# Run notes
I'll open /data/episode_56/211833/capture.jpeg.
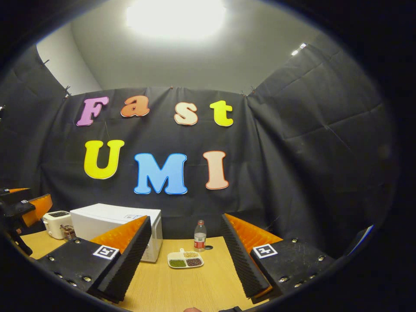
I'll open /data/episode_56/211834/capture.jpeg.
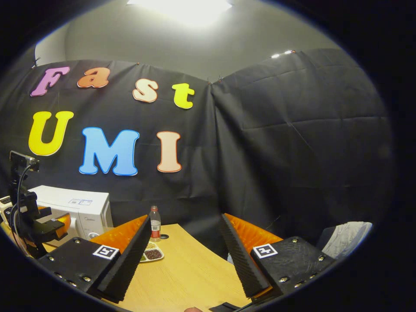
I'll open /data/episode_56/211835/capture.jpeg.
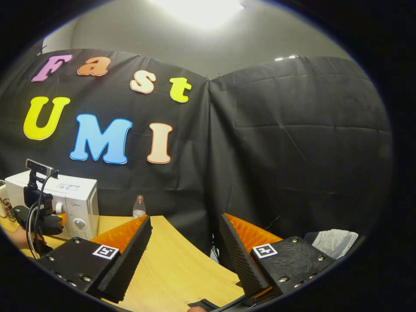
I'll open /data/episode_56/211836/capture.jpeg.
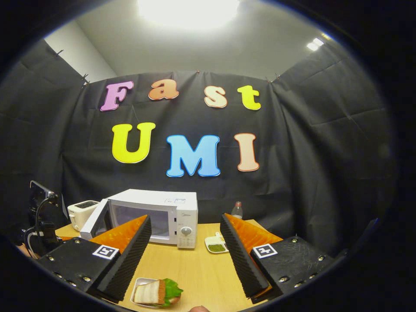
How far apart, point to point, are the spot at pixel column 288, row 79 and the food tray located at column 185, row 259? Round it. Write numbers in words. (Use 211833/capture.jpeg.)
One hundred twenty-eight centimetres

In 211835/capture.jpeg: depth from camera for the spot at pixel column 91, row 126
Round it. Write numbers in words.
Fifty-six centimetres

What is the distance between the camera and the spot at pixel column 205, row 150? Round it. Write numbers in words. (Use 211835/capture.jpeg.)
One hundred centimetres

